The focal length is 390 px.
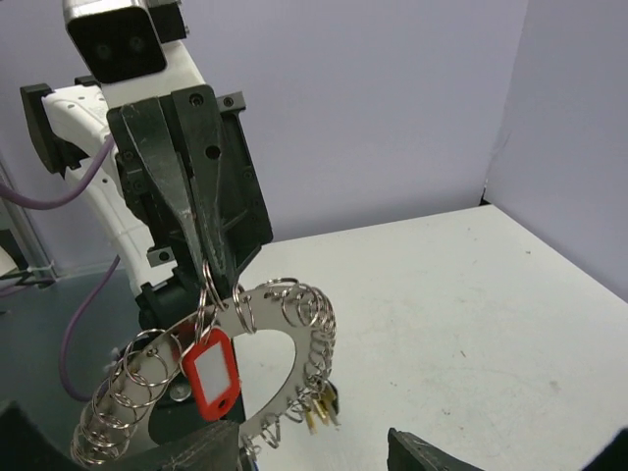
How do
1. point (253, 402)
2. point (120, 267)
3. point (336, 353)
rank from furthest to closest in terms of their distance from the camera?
point (120, 267) → point (336, 353) → point (253, 402)

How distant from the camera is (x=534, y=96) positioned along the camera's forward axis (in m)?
0.79

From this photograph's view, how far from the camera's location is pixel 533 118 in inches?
31.71

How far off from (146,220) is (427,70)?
69.7cm

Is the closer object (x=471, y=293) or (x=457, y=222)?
(x=471, y=293)

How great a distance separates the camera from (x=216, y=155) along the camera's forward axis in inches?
7.74

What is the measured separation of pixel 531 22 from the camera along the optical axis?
75.6cm

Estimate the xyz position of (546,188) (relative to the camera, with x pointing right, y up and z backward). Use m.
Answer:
(0.497, 0.096, -0.813)

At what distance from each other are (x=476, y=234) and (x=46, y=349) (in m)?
0.84

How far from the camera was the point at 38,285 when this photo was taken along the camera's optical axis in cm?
74.9

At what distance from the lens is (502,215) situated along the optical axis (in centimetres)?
89.9

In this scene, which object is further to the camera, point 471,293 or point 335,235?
point 335,235

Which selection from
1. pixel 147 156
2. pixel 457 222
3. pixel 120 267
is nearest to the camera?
pixel 147 156

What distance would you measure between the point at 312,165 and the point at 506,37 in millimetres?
463

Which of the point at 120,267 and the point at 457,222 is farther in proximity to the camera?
the point at 457,222

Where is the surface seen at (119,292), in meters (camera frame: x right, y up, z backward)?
(-0.363, -0.111, -0.722)

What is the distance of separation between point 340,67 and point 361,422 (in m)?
0.59

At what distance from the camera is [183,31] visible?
0.21 m

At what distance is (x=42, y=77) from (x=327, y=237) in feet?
1.91

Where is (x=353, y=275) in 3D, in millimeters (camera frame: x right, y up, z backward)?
(80, -80, -747)

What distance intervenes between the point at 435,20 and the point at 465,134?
262 mm

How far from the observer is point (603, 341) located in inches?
23.27

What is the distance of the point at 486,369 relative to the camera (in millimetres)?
562
